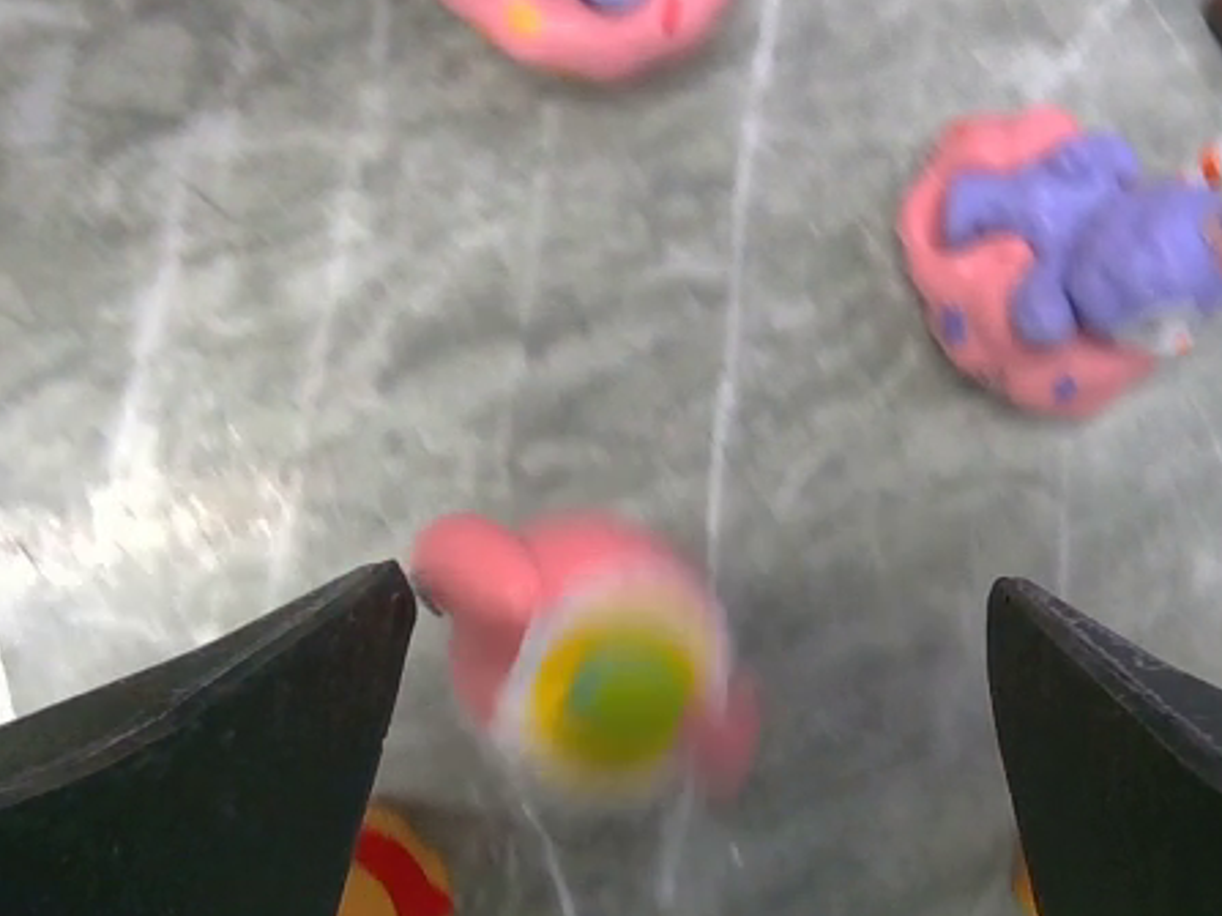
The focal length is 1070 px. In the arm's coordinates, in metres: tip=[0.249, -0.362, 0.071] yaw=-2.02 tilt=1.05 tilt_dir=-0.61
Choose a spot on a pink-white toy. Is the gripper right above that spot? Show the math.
Pink-white toy: at (589, 657)
Where the gripper would land: (691, 599)
Offset right in the picture ≈ -0.015 m
Offset up in the picture ≈ -0.008 m
Picture right, in the arm's axes = (cos(yaw), sin(yaw)) = (cos(-2.02), sin(-2.02)) = (-0.434, -0.901)
Picture up, in the arm's axes = (-sin(yaw), cos(yaw)) = (0.901, -0.434)
Move = offset right * picture right + offset up * picture up = -0.015 * (-0.434, -0.901) + (-0.008) * (0.901, -0.434) = (-0.001, 0.017) m
New position = tip + move = (0.249, -0.362) + (-0.001, 0.017) = (0.248, -0.345) m
Length of the move = sqrt((-0.001)^2 + 0.017^2) = 0.017 m
Lined up (within 0.02 m)? 0.017 < 0.02, so yes
